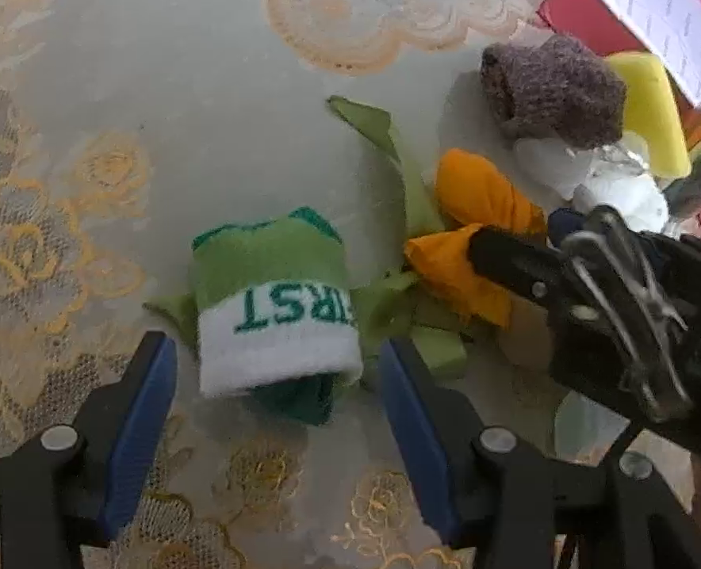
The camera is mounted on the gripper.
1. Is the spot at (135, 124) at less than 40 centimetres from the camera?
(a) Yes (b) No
a
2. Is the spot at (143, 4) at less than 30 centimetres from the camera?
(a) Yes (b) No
a
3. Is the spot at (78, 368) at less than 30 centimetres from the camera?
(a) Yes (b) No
a
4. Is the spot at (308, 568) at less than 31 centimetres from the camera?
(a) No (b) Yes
b
